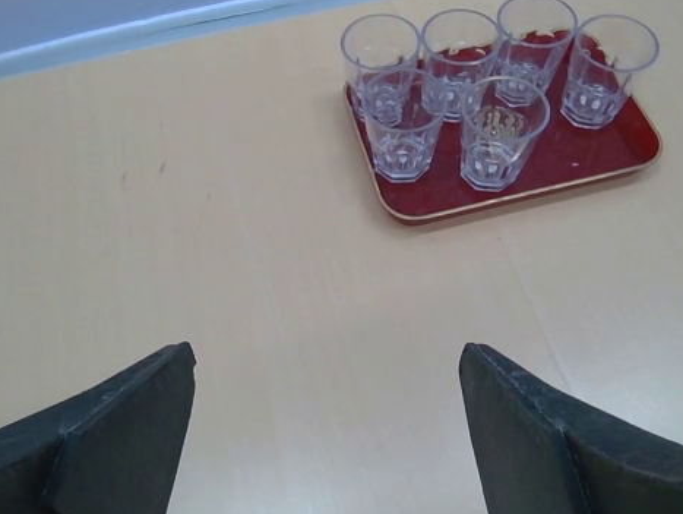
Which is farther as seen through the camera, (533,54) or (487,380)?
(533,54)

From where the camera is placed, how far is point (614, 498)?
2.52 inches

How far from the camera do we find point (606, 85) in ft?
1.521

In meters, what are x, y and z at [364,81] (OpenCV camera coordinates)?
(0.019, -0.139, 0.464)

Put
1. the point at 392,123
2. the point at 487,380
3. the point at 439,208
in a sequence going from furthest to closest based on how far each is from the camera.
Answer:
the point at 392,123 > the point at 439,208 > the point at 487,380

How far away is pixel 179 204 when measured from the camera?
48.0 centimetres

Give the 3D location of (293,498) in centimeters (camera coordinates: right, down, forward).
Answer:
(-3.1, 15.5, 35.9)

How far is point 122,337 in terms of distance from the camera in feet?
1.384

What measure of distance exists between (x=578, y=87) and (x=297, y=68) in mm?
252

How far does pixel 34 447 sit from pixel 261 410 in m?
0.320

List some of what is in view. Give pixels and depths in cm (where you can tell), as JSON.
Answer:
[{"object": "glasses", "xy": [499, 129]}, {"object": "tray", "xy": [427, 199], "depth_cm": 46.7}]

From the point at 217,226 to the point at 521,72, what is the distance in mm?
286

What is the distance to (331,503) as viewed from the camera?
357mm

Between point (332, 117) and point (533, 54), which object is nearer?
point (533, 54)

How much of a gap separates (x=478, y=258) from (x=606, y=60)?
0.221 m

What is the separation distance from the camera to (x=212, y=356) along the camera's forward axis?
41.1cm

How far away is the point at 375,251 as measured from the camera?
1.472 feet

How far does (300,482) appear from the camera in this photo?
364 mm
